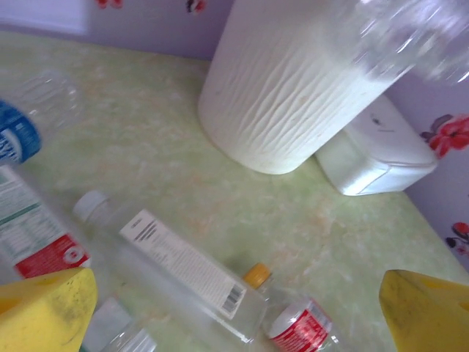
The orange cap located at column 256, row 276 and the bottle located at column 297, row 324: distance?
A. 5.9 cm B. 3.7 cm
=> A
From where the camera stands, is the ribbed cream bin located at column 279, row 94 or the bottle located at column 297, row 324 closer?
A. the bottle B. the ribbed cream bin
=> A
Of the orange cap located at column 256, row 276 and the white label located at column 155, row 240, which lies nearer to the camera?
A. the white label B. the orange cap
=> A
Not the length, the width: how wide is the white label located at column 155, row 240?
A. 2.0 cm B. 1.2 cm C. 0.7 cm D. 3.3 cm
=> D
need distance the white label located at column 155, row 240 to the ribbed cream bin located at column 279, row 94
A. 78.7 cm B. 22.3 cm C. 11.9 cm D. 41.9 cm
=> B
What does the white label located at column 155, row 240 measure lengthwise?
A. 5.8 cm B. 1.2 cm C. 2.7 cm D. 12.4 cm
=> D
